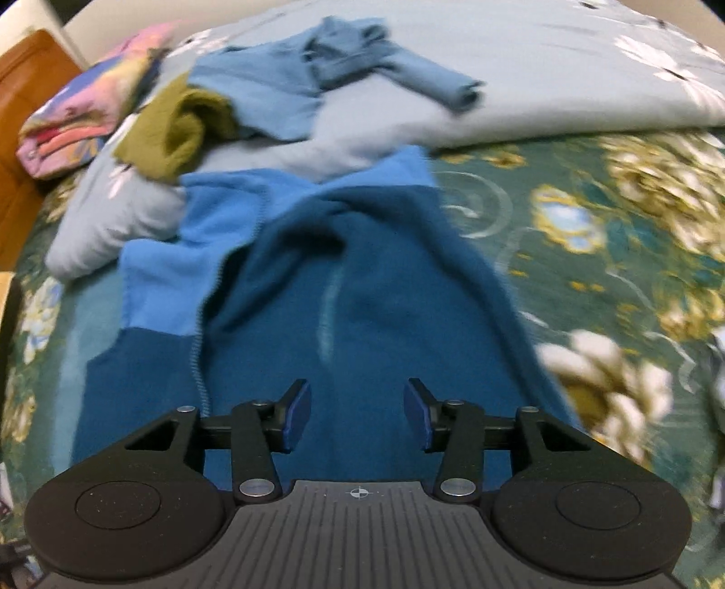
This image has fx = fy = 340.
[request] What's the distance from my viewpoint to the blue fleece jacket @ (x=363, y=290)?
[reply] Around 26 cm.
[request] I'm trying to figure out if the point at (x=330, y=323) or the pale pillow @ (x=113, y=213) is closer to the camera. Which?
[reply] The point at (x=330, y=323).
[request] I need the actual distance from the pale pillow @ (x=113, y=213) to the floral bedspread @ (x=612, y=236), not the on-screen one.
[reply] Around 60 cm.
[request] What's the distance to the floral bedspread @ (x=612, y=236) from the camera position?
[reply] Around 25 cm.
[request] Where along the depth axis is the point at (x=370, y=352), counting from the camera?
[reply] Around 25 cm.
[request] So how far away from us is the point at (x=614, y=118) in this picture?
[reply] Around 28 cm.
[request] What's the depth of the point at (x=118, y=307) in this frame?
[reply] Around 38 cm.
